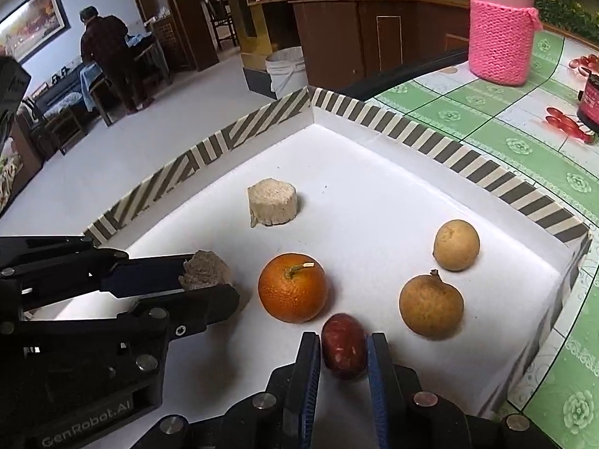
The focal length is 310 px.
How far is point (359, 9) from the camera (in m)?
0.93
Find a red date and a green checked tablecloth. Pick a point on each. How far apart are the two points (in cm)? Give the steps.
Red date: at (343, 351), depth ≈ 11.8 cm
Green checked tablecloth: at (597, 334), depth ≈ 11.9 cm
Difference in the image plane ≈ 13.7 cm
Depth difference = 11.9 - 11.8 = 0.1 cm
Distance = √(difference in the image plane² + depth difference²) = √(13.7² + 0.1²) = 13.7 cm
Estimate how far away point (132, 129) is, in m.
2.11
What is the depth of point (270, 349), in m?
0.14
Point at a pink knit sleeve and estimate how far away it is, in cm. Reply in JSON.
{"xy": [502, 27], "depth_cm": 21.5}
